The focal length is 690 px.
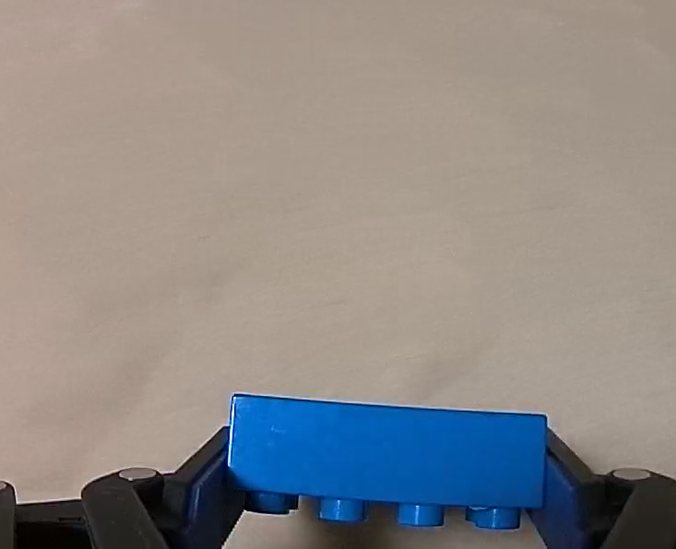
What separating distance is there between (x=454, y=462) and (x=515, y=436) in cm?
1.3

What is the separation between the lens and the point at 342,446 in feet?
0.413

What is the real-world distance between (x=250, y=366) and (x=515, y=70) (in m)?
0.144

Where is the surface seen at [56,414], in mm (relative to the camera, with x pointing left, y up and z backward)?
(86, -42, -193)

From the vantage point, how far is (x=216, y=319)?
7.99 inches

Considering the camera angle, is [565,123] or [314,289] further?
[565,123]

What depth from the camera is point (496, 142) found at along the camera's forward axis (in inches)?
8.95

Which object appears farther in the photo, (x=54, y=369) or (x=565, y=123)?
(x=565, y=123)

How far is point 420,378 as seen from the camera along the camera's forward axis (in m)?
0.194

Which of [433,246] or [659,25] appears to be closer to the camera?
[433,246]

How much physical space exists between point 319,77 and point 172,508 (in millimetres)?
172

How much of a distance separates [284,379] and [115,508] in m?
0.104

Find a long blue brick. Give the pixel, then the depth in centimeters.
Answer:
[389, 453], 12.5 centimeters

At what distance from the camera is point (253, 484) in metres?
0.125

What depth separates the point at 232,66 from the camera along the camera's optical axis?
24.3 centimetres

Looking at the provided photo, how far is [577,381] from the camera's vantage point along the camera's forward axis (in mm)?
191

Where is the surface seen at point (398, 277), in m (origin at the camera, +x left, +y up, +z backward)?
(-0.018, -0.001, -0.207)

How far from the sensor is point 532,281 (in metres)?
0.205

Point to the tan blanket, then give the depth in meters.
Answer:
[385, 97], 0.236 meters
